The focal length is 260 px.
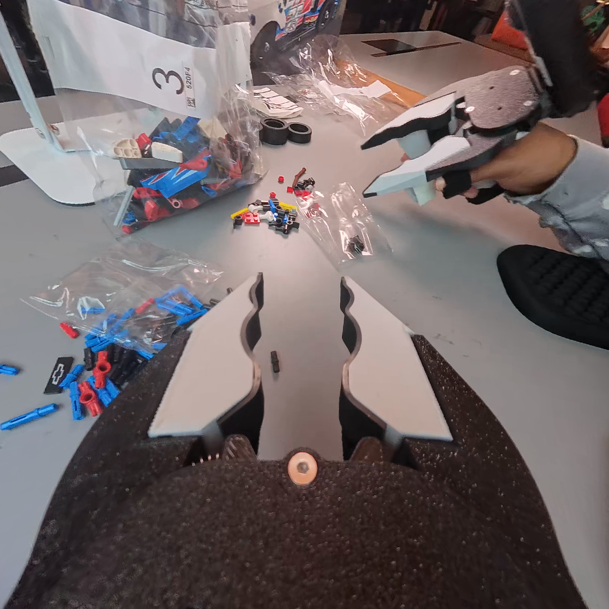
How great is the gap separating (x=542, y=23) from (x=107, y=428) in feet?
1.05

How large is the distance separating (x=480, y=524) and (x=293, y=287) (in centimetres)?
20.8

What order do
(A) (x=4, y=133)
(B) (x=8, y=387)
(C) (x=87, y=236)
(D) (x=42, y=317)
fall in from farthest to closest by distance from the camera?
1. (A) (x=4, y=133)
2. (C) (x=87, y=236)
3. (D) (x=42, y=317)
4. (B) (x=8, y=387)

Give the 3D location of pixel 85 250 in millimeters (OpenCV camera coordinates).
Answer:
(-194, -48, 226)

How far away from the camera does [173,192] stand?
23.3cm

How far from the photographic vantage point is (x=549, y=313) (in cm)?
25.4

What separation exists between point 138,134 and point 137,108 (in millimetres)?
19

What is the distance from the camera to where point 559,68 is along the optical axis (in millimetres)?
191

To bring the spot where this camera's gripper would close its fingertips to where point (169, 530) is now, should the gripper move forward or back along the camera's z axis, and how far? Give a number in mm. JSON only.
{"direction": "back", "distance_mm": 109}

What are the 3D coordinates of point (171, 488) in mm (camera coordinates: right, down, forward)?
(-25, 35, 49)

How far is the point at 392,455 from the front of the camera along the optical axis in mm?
67

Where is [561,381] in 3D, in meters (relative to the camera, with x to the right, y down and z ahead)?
(0.231, 0.069, 0.230)

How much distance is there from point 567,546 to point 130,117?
42.2cm

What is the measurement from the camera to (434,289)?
27.2 centimetres

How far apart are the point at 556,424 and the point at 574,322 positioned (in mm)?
111

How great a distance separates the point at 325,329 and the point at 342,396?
0.14 m

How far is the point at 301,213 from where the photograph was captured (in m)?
0.31

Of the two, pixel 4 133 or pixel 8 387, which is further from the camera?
pixel 4 133

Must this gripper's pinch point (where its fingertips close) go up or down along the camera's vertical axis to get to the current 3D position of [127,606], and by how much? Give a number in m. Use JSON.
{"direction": "down", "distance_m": 0.058}

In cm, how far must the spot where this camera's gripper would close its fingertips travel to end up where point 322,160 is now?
31.5

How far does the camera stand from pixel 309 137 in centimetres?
41.0

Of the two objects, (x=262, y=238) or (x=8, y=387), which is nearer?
(x=8, y=387)

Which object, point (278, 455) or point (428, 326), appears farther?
point (428, 326)

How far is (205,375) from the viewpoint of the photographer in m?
0.08

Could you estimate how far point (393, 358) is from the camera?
0.273ft

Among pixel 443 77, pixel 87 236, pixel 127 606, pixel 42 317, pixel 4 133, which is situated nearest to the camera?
pixel 127 606

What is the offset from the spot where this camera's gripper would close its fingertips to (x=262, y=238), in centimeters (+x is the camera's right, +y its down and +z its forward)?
(-4.5, -5.7, 12.0)
